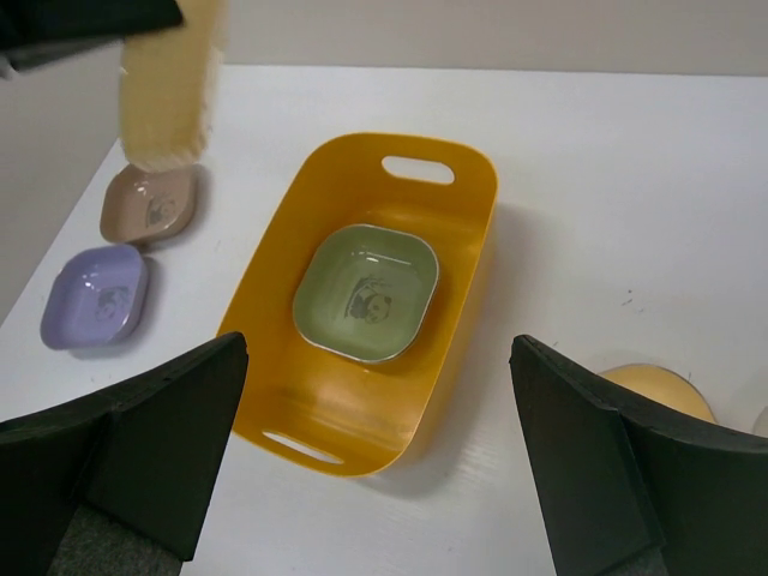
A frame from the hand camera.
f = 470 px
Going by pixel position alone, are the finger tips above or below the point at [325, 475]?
Above.
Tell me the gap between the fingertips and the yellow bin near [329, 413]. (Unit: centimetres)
About 36.1cm.
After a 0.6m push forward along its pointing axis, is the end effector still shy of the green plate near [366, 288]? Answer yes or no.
No.
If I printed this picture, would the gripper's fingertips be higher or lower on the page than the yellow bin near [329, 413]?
Higher.
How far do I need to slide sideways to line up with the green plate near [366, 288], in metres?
0.027m to the left.
